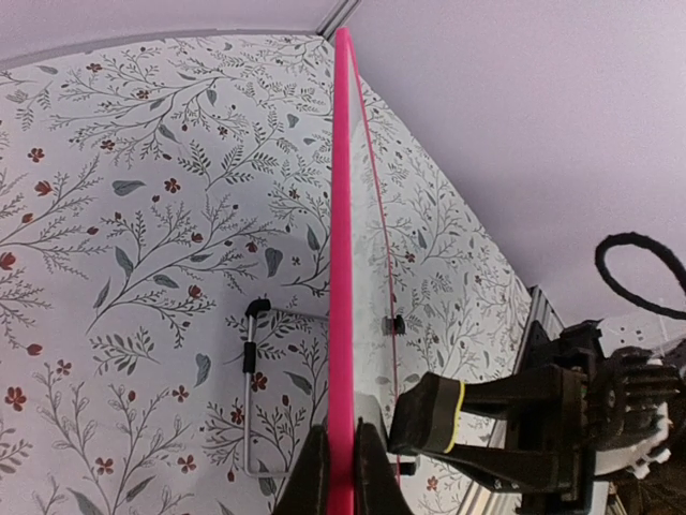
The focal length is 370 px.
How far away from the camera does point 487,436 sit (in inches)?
16.51

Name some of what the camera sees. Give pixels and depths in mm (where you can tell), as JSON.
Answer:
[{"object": "eraser", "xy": [431, 412], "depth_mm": 159}, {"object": "bent wire stand", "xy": [249, 398]}]

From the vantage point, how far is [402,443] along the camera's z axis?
0.164 meters

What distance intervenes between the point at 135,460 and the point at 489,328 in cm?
50.0

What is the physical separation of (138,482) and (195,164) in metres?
0.298

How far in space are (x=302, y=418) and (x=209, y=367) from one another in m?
0.093

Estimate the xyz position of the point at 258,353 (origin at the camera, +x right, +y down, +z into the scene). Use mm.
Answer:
(-70, 87, 304)

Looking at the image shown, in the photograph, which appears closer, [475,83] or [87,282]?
[87,282]

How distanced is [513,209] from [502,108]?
20.4 centimetres

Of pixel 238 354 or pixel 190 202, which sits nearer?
pixel 238 354

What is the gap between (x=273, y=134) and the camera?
444mm

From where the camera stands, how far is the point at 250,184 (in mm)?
385

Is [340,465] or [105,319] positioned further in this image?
[105,319]

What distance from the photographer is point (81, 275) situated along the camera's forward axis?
0.786 ft

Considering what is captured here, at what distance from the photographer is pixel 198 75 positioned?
1.357 ft

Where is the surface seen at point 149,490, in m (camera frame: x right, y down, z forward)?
(-0.136, 0.170, 0.198)

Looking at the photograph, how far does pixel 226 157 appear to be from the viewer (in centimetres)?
38.3

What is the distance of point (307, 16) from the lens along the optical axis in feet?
2.063
